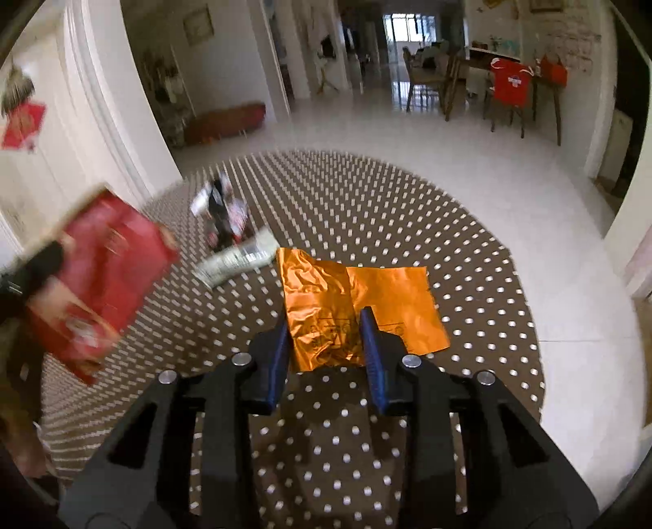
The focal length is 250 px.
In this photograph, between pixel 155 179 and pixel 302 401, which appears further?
pixel 155 179

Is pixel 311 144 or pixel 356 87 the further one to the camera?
pixel 356 87

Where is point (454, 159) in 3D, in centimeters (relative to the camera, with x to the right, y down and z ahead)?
(91.5, -67.3, 155.8)

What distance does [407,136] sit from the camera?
1.911m

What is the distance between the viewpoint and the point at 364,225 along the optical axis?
0.198 m

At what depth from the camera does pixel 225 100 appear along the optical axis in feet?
8.594

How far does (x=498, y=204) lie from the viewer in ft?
3.856

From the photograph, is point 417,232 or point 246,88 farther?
point 246,88

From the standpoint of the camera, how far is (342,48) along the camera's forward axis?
295.9 cm

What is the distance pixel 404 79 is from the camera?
3411mm

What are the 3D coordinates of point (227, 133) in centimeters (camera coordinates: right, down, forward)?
(-122.9, -146.8, 266.8)

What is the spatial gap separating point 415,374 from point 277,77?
340.1 cm

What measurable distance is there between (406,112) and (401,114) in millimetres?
93

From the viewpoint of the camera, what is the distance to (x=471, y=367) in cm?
10.8

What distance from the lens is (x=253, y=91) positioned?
98.09 inches

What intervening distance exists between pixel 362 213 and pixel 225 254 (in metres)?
0.118

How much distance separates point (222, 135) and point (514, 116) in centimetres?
371.2

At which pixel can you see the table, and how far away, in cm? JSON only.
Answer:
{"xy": [408, 204], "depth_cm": 20.6}

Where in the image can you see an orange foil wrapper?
(391, 301)
